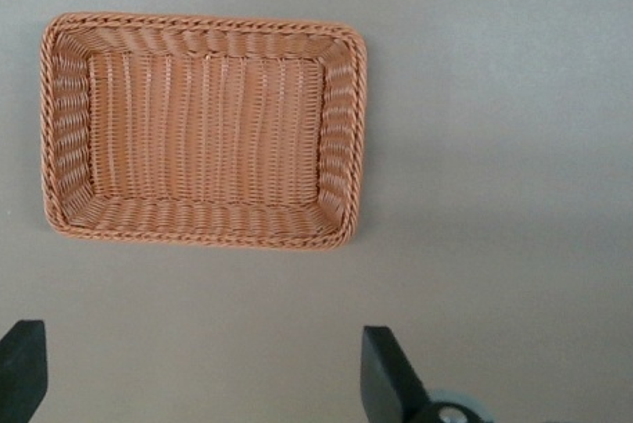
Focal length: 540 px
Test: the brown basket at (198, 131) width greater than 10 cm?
yes
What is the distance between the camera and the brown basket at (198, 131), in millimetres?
633 mm
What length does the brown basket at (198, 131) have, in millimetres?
343 mm
